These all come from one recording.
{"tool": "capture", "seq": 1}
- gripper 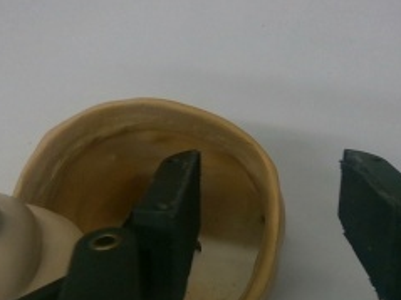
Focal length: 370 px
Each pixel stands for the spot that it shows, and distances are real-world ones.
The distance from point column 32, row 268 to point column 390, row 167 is 8.6cm.
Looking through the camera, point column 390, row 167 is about 9.0cm away.
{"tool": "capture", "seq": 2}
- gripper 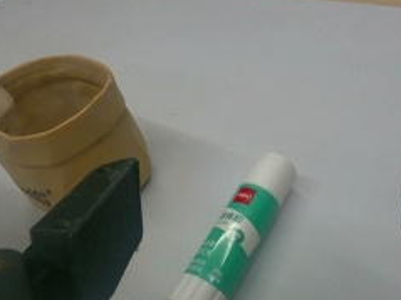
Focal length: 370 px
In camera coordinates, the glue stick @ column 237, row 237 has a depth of 17.1cm.
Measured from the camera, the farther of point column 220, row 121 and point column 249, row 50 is point column 249, row 50.
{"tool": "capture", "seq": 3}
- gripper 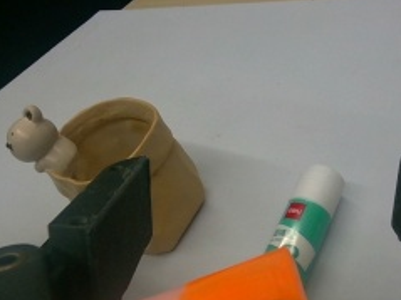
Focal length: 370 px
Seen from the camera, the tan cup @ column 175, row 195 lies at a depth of 21.8cm.
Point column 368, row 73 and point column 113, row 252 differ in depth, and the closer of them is point column 113, row 252.
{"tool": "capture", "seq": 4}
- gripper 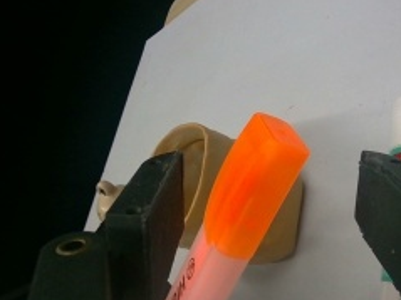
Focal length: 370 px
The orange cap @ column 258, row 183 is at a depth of 9.4cm.
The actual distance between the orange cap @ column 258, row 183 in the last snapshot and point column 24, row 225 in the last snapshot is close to 114.4cm.
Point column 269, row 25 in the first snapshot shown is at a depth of 20.7cm.
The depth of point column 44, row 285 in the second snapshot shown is 6.7cm.
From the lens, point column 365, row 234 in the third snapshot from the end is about 18.3cm away.
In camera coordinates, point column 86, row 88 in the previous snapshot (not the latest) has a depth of 45.1cm.
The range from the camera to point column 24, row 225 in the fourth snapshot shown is 109.3cm.
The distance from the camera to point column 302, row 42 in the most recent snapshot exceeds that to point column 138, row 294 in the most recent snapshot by 19.5cm.
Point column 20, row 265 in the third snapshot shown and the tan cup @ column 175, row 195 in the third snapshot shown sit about 15.5cm from each other.
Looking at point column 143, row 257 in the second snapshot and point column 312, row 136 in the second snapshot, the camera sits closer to point column 143, row 257 in the second snapshot.
